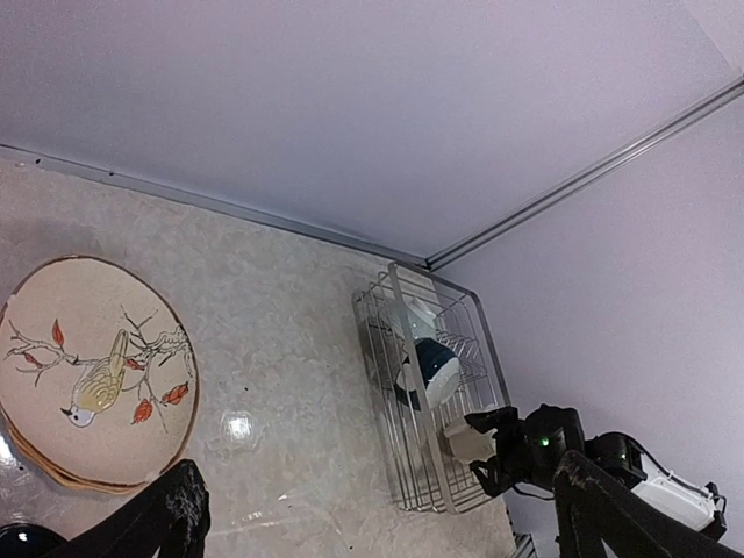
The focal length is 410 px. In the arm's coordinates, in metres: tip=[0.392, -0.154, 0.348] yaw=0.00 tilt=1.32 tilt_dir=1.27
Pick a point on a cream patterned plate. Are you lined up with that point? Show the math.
Cream patterned plate: at (99, 377)
Where the gripper would land if lowered straight down: (95, 513)
Error right in the image ≈ -0.037 m
Error up in the image ≈ 0.106 m
Image right, in the arm's axes = (cos(yaw), sin(yaw)) = (cos(0.00), sin(0.00)) = (1.000, 0.000)
Image up, in the arm's axes = (-sin(yaw), cos(yaw)) = (0.000, 1.000)
Move = error right * image right + error up * image up = -0.037 * (1.000, 0.000) + 0.106 * (0.000, 1.000) = (-0.037, 0.106) m
Target = tip + move = (0.392, -0.154) + (-0.037, 0.106) = (0.355, -0.048) m
Length of the move = sqrt((-0.037)^2 + 0.106^2) = 0.112 m
Lined up (within 0.02 m)? 0.112 >= 0.02, so no
